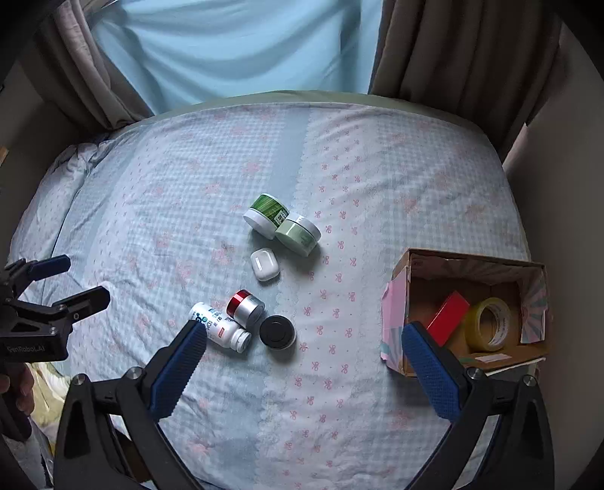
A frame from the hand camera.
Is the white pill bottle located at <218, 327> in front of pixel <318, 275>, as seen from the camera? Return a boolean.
True
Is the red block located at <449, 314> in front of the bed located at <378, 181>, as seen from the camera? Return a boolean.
True
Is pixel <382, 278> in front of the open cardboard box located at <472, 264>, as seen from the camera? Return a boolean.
False
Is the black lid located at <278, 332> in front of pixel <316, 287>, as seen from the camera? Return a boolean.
True
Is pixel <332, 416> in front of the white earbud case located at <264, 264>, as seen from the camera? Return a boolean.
True
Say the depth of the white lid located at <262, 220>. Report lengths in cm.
38.2
